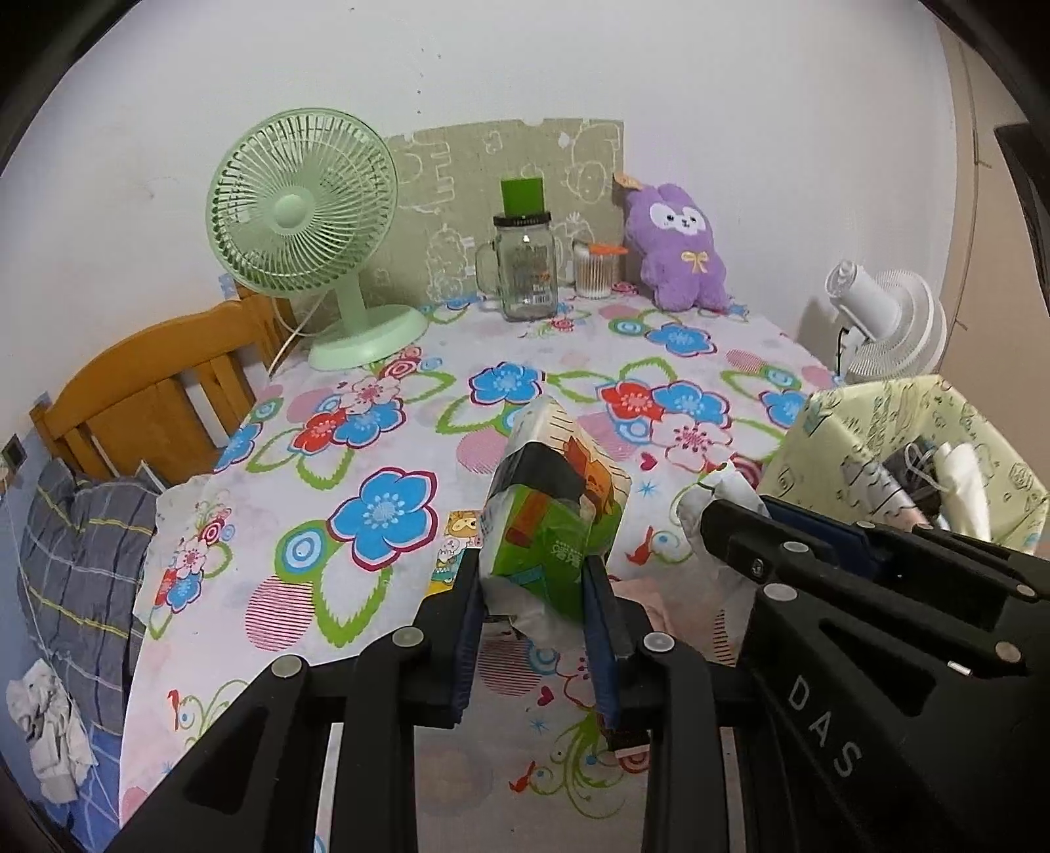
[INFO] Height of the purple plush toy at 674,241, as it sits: 14.9 cm.
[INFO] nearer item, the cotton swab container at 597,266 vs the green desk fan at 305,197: The green desk fan.
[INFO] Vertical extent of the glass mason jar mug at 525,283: 12.8 cm.
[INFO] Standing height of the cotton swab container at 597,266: 7.9 cm.
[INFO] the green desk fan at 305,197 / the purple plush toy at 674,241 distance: 45.8 cm.
